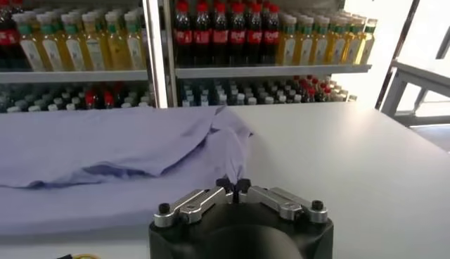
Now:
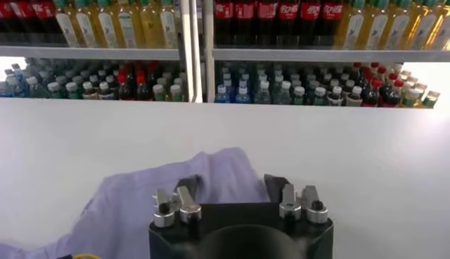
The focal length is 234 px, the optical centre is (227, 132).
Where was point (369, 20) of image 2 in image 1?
[299, 43]
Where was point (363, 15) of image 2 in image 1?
[295, 39]
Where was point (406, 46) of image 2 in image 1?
[328, 61]
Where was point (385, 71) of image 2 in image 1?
[317, 82]
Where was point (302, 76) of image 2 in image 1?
[254, 89]
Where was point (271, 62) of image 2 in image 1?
[227, 78]
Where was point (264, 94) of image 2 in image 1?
hidden
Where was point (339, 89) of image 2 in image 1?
[284, 97]
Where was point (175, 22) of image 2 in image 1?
[141, 47]
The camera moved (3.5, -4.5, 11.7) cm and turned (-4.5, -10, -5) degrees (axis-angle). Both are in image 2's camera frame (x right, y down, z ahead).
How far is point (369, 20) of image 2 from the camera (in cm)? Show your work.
Same point in image 1: (299, 43)
Lens distortion: small
Corrected for the turn = (299, 43) rotated by (4.5, 10, 5) degrees = (360, 23)
Parallax in x = 360 - 369 = -9 px, too small to triangulate
Depth by eye ≈ 75.1 cm
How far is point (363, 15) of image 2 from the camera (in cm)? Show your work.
Same point in image 1: (295, 39)
Lens distortion: small
Corrected for the turn = (295, 39) rotated by (4.5, 10, 5) degrees = (356, 18)
Parallax in x = 356 - 363 = -7 px, too small to triangulate
Depth by eye ≈ 74.9 cm
